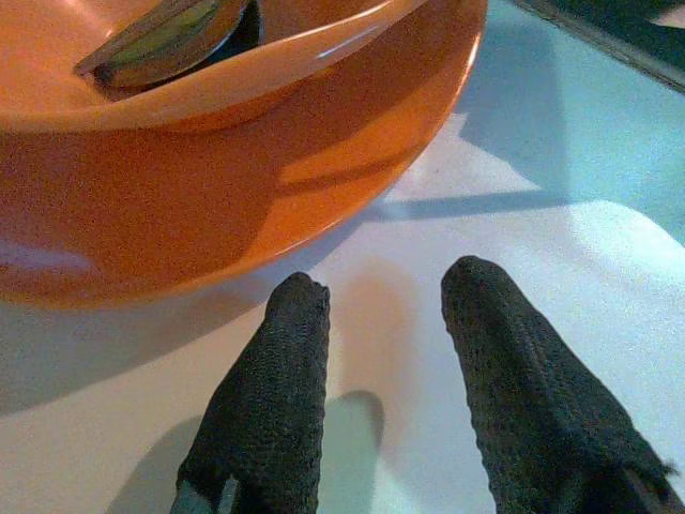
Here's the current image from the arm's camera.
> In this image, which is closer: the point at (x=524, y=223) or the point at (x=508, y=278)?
point at (x=508, y=278)
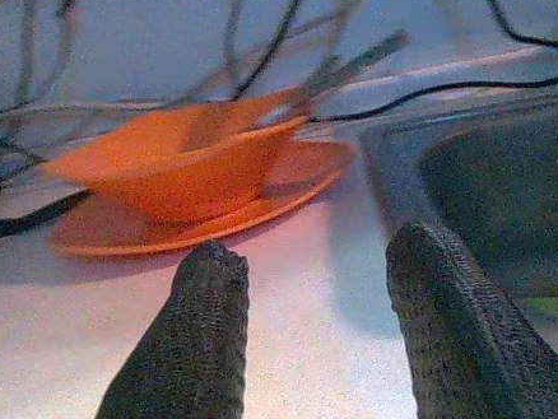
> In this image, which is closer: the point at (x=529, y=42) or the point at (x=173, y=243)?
point at (x=173, y=243)
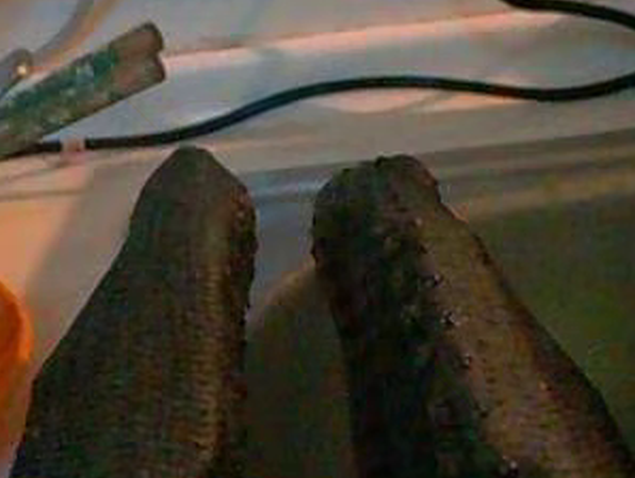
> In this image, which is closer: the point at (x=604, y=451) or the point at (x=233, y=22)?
point at (x=604, y=451)
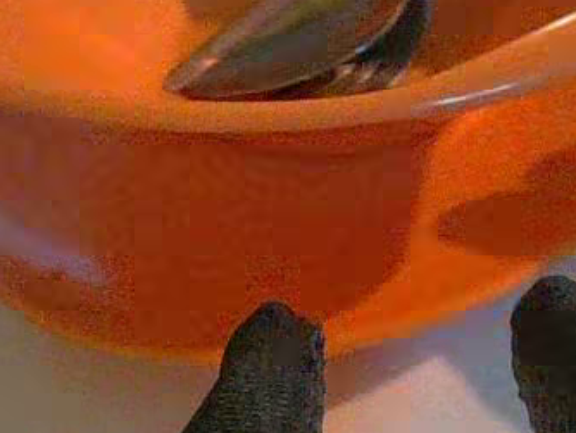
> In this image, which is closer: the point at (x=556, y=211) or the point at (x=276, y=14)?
point at (x=556, y=211)
